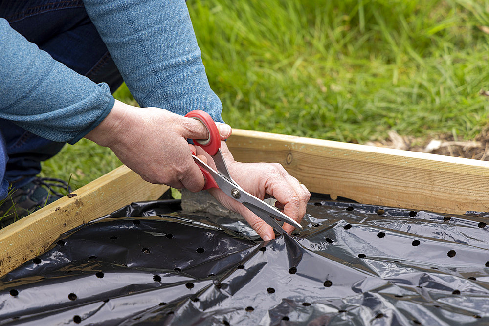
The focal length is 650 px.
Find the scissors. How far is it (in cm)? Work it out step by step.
Pixel: (228, 181)
Edges: (185, 115), (279, 233)
Apparent size = √((279 − 185)² + (233 − 115)²) = 151 px
True size ≈ 19.3 cm
Distance = focal length × true size ÷ apparent size = 650 × 19.3 ÷ 151 = 83.1 cm
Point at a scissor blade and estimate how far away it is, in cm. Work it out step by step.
Pixel: (246, 195)
Edges: (192, 155), (301, 228)
Apparent size = √((301 − 192)² + (228 − 155)²) = 131 px
True size ≈ 16.6 cm
Distance = focal length × true size ÷ apparent size = 650 × 16.6 ÷ 131 = 82.4 cm
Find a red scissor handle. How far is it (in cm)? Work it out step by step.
Pixel: (207, 143)
Edges: (203, 111), (212, 187)
Apparent size = √((212 − 203)² + (187 − 111)²) = 77 px
True size ≈ 9.9 cm
Distance = focal length × true size ÷ apparent size = 650 × 9.9 ÷ 77 = 83.6 cm
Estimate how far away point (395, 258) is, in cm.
76.8
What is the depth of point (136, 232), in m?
0.847
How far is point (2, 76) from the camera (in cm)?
73.1
